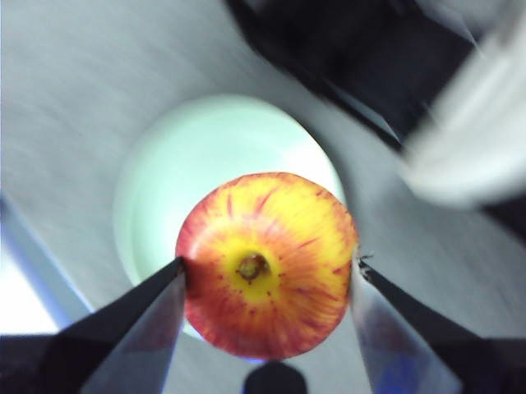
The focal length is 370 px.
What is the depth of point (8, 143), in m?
0.418
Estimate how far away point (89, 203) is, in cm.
37.8
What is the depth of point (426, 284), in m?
0.290
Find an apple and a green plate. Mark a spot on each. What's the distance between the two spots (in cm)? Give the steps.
Apple: pixel (267, 244), depth ≈ 12.0 cm
Green plate: pixel (218, 139), depth ≈ 34.9 cm
Difference in the image plane ≈ 8.4 cm
Depth difference = 34.9 - 12.0 = 22.9 cm
Straight-line distance = √(difference in the image plane² + depth difference²) = √(8.4² + 22.9²) = 24.4 cm
